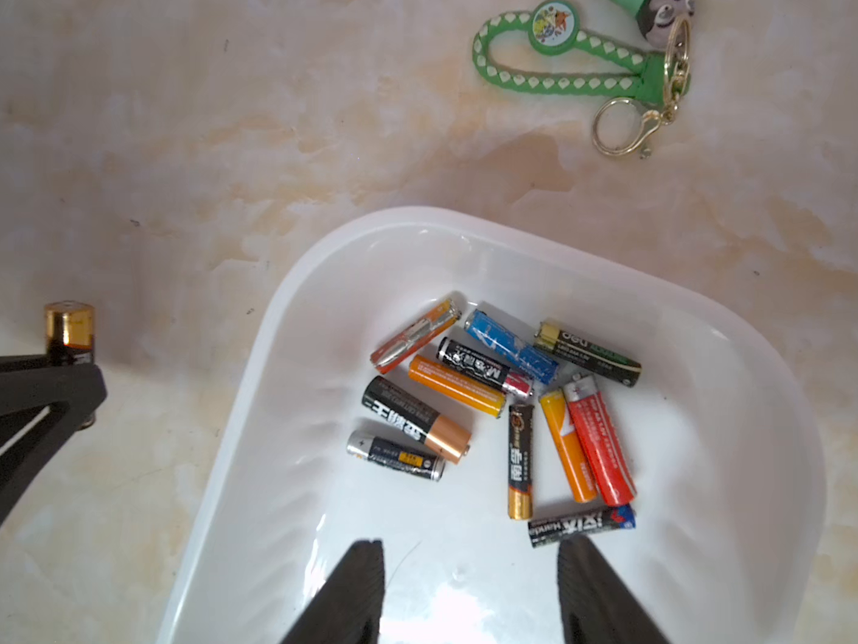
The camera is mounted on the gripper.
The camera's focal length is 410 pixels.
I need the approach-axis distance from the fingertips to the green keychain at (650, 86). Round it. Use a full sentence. The along-axis distance from the fingertips to the green keychain works out to 14 cm.
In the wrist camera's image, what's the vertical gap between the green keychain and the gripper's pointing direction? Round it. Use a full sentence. According to the wrist camera, the green keychain sits relative to the claw's center line at 10 cm up.
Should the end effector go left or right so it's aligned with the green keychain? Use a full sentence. Relative to my fingers, the green keychain is on my right.
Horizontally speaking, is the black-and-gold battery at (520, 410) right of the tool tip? Yes
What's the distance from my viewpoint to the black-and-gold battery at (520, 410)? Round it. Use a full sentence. The camera's distance to the black-and-gold battery at (520, 410) comes out to 18 cm.
